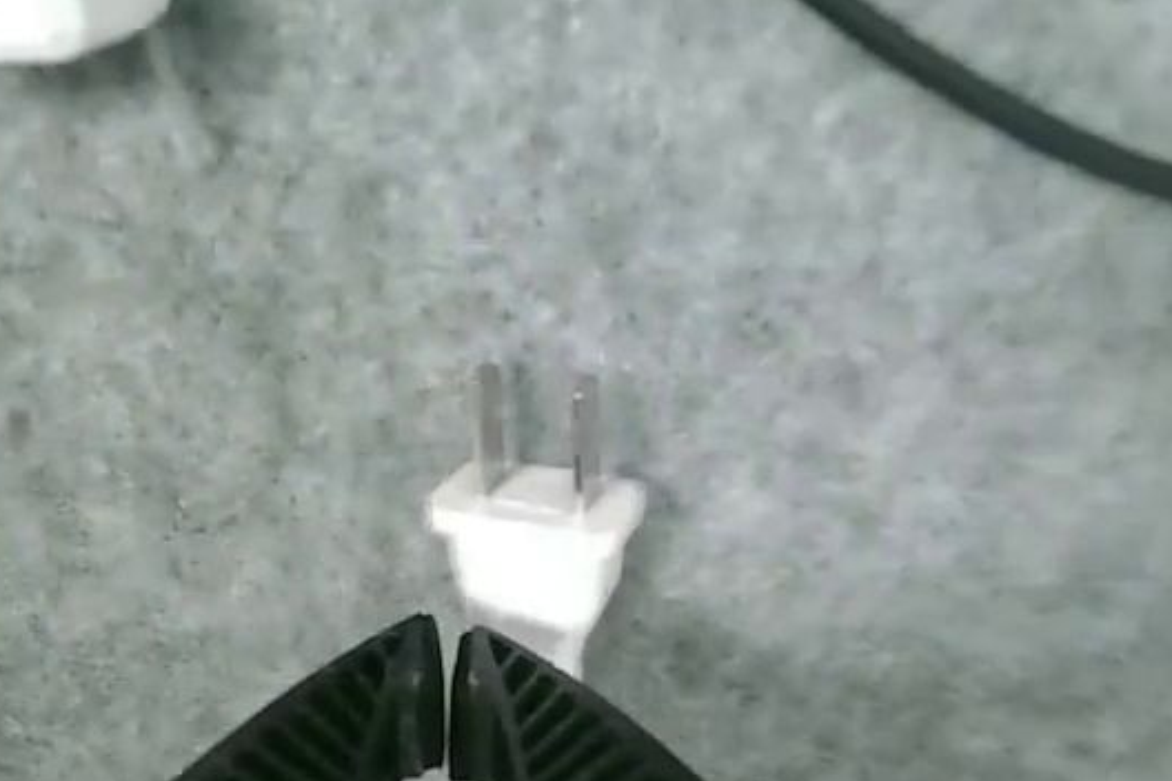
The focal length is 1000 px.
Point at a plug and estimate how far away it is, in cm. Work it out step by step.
Position in the image: (540, 544)
Endpoints: (446, 478), (626, 541)
Apparent span = sqrt((626 - 446)**2 + (541 - 478)**2) = 191 px
Real span ~ 2.5 cm
Distance from the camera = focal length * real span / apparent span = 1000 * 2.5 / 191 = 13.1 cm
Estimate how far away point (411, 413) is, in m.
0.129
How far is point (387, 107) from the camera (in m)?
0.112
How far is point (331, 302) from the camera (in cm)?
12.4
